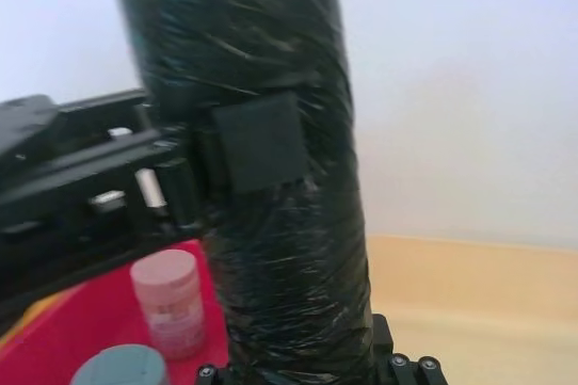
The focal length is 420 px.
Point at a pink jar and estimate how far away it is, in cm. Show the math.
Pixel: (164, 277)
Edges: (142, 310), (200, 299)
Span in the image = sqrt((200 - 142)**2 + (310 - 299)**2) = 59 px
Physical span ~ 4.6 cm
Depth = focal length * physical span / span in the image = 420 * 4.6 / 59 = 32.7 cm
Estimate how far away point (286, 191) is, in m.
0.09
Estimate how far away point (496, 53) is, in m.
0.34
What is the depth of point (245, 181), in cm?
8.8
